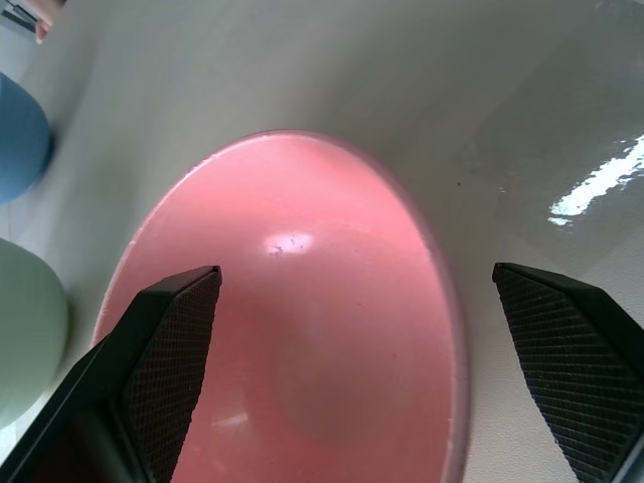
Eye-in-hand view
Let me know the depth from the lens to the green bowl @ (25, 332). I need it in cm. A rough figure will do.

25 cm

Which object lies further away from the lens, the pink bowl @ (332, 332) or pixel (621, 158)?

the pink bowl @ (332, 332)

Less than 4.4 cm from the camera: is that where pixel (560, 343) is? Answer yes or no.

no

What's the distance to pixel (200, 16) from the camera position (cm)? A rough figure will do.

27 cm

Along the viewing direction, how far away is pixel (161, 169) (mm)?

252 mm

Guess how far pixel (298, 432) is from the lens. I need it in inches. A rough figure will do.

6 in

